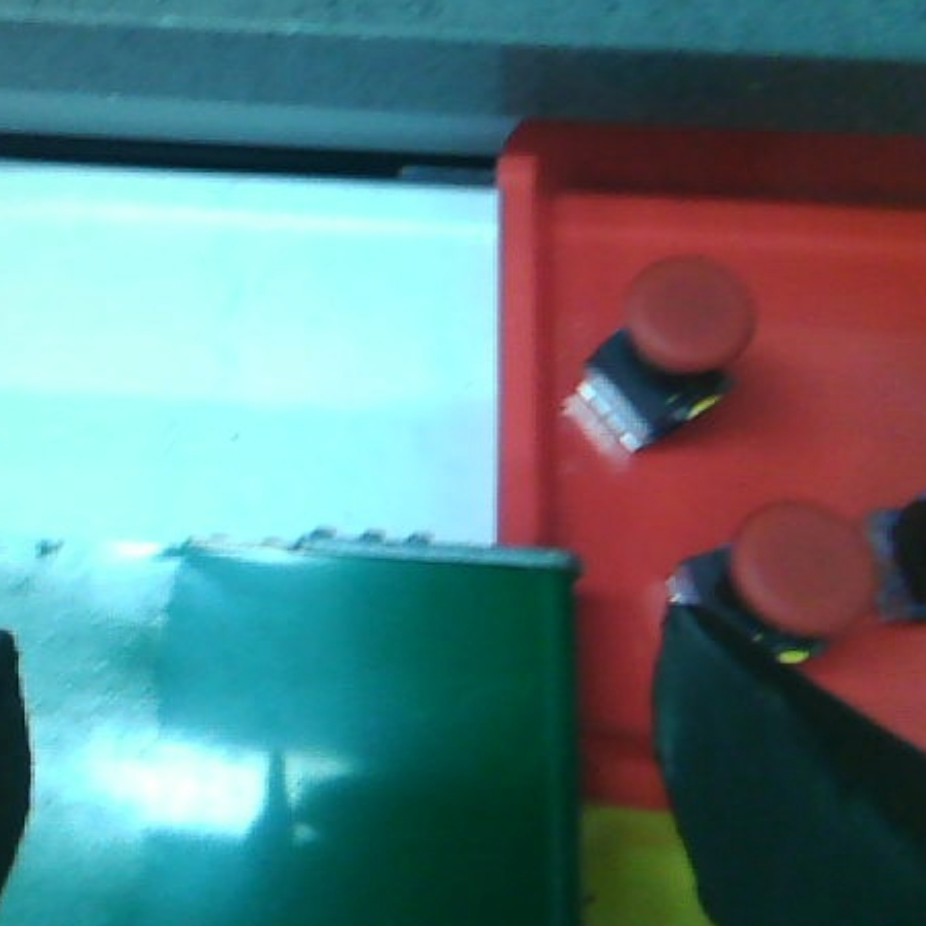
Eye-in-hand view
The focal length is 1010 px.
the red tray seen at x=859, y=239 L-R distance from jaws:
19.8cm right
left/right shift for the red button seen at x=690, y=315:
10.2cm right
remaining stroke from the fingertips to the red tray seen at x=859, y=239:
29.5cm
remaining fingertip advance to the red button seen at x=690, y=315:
19.5cm
